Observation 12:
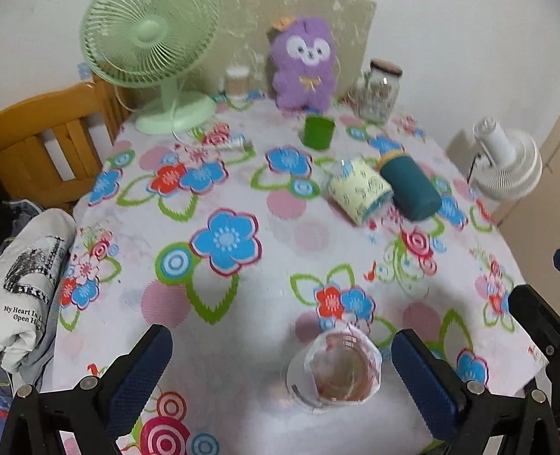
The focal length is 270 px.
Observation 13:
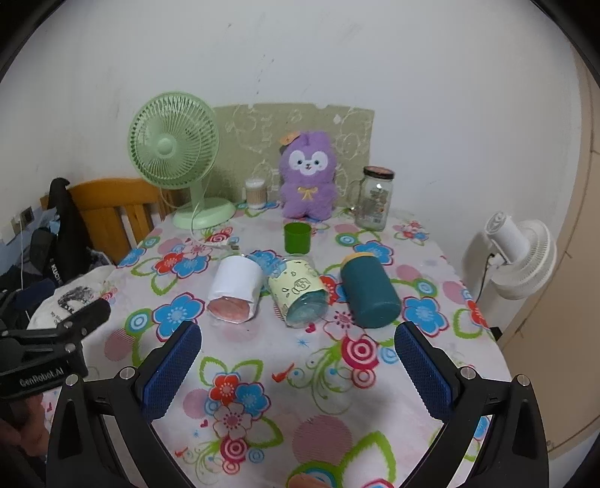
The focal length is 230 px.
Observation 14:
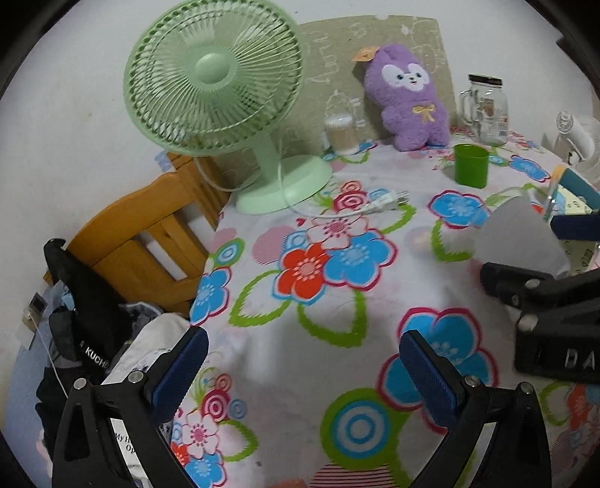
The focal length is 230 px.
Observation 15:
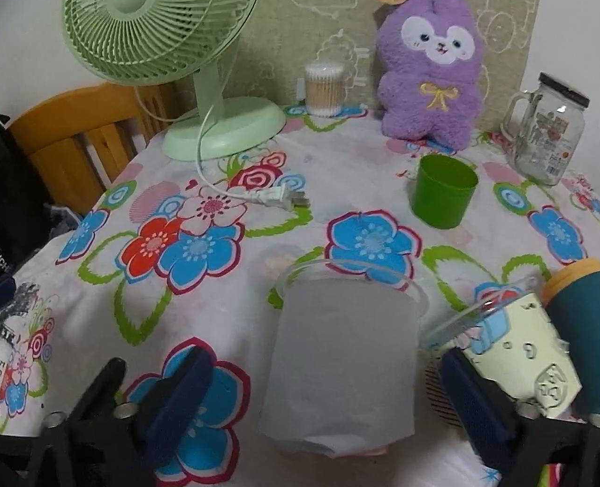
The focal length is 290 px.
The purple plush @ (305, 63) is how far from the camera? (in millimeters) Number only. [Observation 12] 466
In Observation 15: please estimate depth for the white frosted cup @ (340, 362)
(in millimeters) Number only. 99
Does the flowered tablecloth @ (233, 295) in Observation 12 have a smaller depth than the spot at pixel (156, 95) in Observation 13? Yes.
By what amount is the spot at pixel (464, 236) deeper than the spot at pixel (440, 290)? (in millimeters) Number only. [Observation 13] 315
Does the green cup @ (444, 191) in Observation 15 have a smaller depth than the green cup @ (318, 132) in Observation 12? Yes.
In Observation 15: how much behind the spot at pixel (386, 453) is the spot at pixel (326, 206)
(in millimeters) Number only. 131
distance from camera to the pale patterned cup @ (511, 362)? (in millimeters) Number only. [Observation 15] 87
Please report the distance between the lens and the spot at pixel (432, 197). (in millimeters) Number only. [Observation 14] 238
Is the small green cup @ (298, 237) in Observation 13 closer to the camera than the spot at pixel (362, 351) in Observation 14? No.
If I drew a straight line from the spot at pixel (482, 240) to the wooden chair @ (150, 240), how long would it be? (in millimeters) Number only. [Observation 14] 674
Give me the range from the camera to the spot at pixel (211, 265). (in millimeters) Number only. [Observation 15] 212
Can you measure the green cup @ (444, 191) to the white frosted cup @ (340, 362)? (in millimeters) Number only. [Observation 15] 160
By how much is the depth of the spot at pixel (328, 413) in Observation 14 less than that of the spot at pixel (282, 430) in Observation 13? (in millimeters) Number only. 53
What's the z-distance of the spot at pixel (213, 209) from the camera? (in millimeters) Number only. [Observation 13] 564
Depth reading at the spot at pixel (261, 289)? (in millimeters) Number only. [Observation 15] 195
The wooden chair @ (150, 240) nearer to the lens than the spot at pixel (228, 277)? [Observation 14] No.
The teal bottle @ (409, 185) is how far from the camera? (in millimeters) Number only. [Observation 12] 348
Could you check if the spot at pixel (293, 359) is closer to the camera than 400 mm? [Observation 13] Yes.
